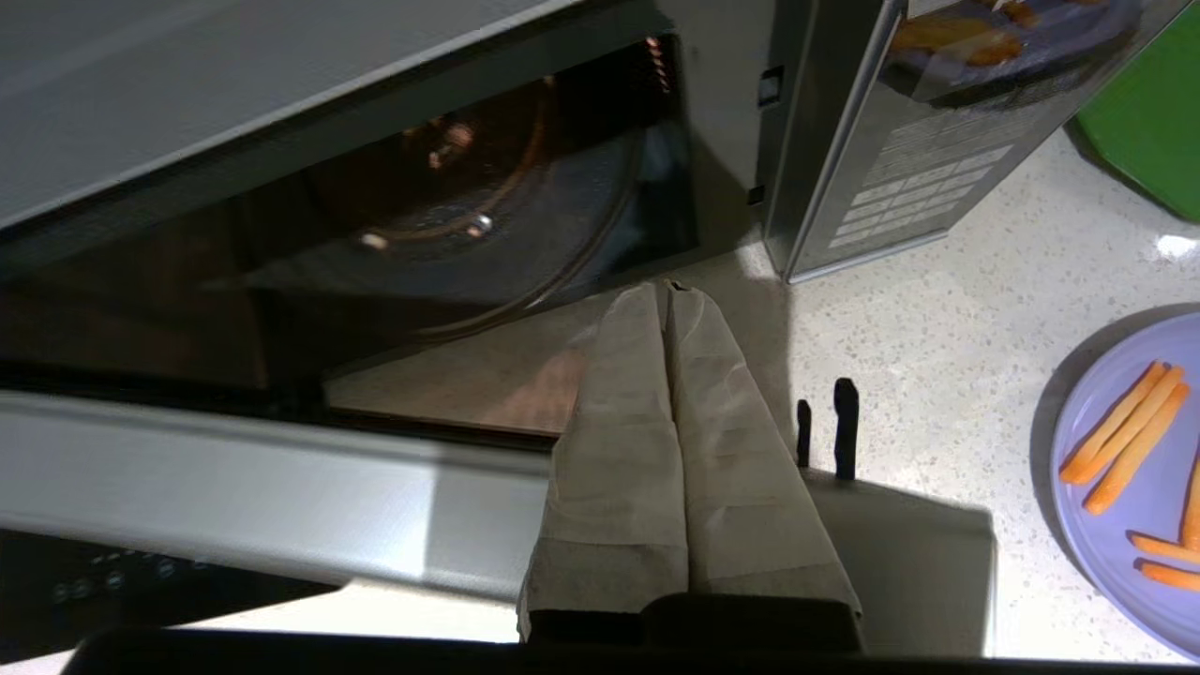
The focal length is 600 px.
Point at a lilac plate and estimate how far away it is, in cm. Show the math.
Pixel: (1160, 606)
Edge pixels: (1054, 487), (1187, 487)
Size in pixels = 1187 - 1054 = 133 px
True size: about 7.1 cm
Depth = focal length * true size / size in pixels = 600 * 7.1 / 133 = 32.0 cm
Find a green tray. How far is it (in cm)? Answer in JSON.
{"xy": [1139, 120], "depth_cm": 34.3}
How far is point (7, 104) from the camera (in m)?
0.184
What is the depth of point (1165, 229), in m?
0.349
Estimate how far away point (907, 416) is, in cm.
36.4
